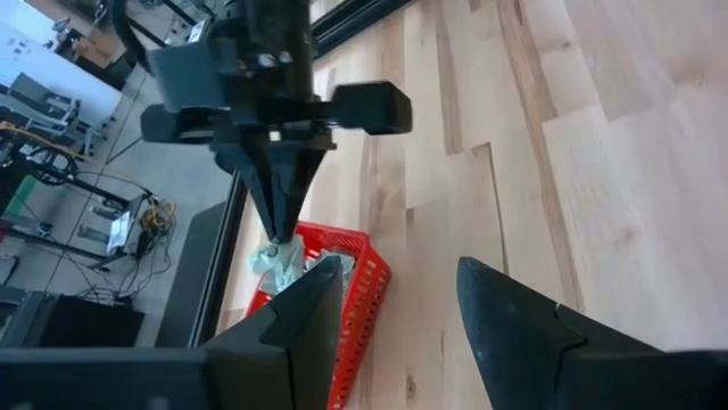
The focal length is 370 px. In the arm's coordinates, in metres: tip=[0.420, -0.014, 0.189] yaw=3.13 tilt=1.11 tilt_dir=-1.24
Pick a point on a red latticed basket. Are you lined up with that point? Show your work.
Red latticed basket: at (327, 238)
Going straight down, the gripper lands at: (544, 384)
Offset right in the picture ≈ -0.144 m
Offset up in the picture ≈ 0.133 m
Picture right, in the arm's axes = (cos(yaw), sin(yaw)) = (cos(3.13), sin(3.13)) = (-1.000, 0.012)
Picture up, in the arm's axes = (-sin(yaw), cos(yaw)) = (-0.012, -1.000)
Move = offset right × picture right + offset up × picture up = -0.144 × (-1.000, 0.012) + 0.133 × (-0.012, -1.000) = (0.142, -0.135) m
New position = tip + move = (0.420, -0.014) + (0.142, -0.135) = (0.562, -0.149) m
Length of the move = √(0.142² + (-0.135)²) = 0.196 m
Lined up (within 0.02 m)? 0.196 ≥ 0.02, so no
